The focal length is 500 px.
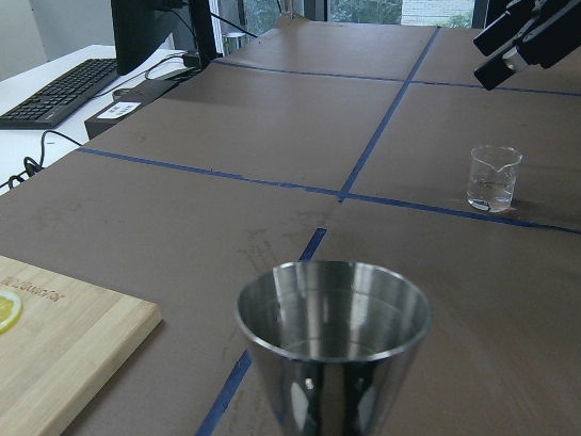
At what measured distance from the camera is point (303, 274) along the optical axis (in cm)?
18.9

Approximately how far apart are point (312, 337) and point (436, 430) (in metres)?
0.188

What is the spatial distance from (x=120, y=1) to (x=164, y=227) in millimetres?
485

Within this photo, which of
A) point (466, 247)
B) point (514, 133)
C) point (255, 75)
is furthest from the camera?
point (255, 75)

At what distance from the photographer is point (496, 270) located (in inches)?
17.80

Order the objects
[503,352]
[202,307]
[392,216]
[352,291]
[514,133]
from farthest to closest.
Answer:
[514,133] → [392,216] → [202,307] → [503,352] → [352,291]

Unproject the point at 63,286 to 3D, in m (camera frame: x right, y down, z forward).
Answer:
(-0.200, 0.060, 0.438)

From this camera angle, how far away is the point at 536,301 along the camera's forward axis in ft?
1.371

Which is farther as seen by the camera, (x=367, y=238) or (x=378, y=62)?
(x=378, y=62)

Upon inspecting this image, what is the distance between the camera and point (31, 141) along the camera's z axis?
3.237 feet

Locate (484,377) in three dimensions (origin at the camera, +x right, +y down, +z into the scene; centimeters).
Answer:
(13.9, 11.5, 35.8)

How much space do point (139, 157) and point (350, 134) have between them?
296 millimetres

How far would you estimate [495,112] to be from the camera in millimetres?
745

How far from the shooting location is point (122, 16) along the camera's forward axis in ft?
2.712

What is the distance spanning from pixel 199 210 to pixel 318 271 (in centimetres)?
38.9

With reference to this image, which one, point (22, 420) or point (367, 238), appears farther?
point (367, 238)

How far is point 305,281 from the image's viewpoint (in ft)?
0.621

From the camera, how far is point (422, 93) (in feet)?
2.710

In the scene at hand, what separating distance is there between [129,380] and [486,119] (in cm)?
60.1

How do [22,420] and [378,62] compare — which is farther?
[378,62]

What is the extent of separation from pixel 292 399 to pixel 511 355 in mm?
279

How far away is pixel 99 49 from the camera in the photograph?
5.054 ft

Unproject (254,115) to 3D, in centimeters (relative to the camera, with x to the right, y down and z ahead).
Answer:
(-5.7, -16.1, 77.9)
